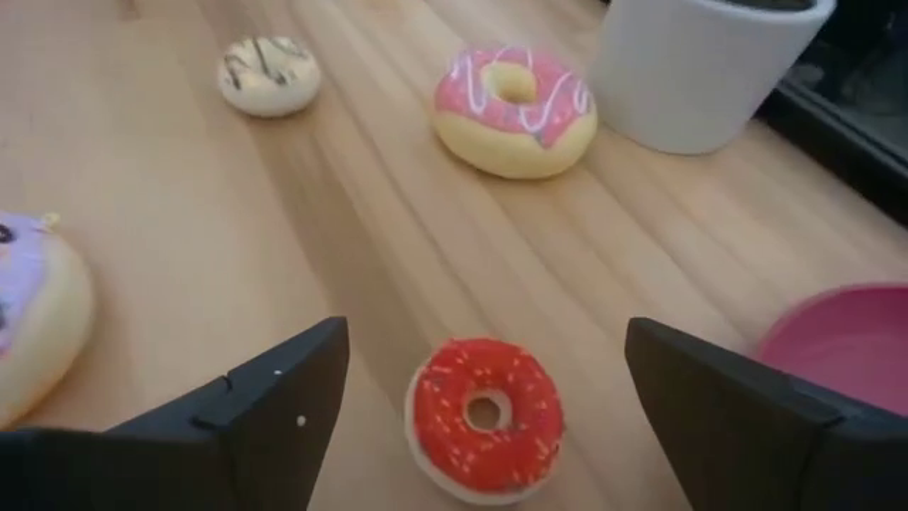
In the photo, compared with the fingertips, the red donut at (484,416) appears lower.
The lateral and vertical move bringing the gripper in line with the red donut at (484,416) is 0 centimetres to the left and 4 centimetres down.
